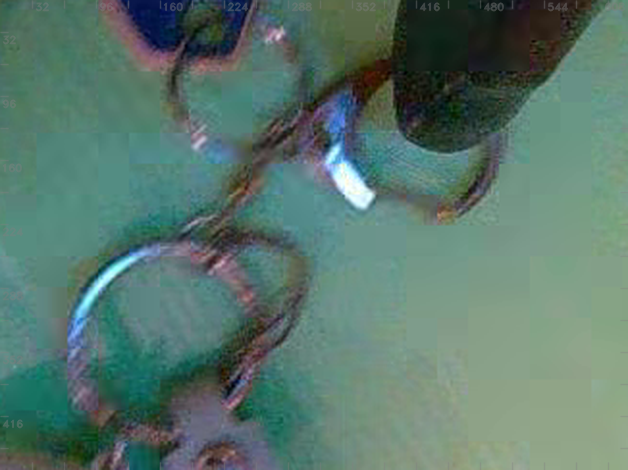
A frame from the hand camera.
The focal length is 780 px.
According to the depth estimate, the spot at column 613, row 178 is 109 millimeters from the camera.
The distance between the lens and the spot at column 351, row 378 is 109 millimeters.
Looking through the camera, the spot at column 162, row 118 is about 100 millimeters away.
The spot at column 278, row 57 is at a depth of 102 millimeters.
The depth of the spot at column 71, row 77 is 97 millimeters.
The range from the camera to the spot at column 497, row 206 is 108 millimeters.
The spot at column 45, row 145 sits 98 millimeters from the camera.
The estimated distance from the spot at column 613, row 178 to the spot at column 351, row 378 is 44 millimeters.
